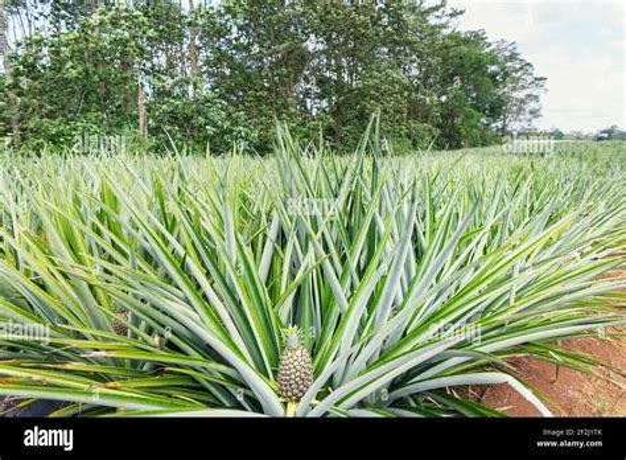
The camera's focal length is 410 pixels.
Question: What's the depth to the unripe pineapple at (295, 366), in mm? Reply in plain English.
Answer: The range from the camera to the unripe pineapple at (295, 366) is 1103 millimeters.

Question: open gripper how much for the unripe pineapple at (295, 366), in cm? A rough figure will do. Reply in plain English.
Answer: Edge to edge, the unripe pineapple at (295, 366) spans 9 centimeters.

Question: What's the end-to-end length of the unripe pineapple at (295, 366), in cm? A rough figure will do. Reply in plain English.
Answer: Taking its longest dimension, the unripe pineapple at (295, 366) measures about 20 centimeters.

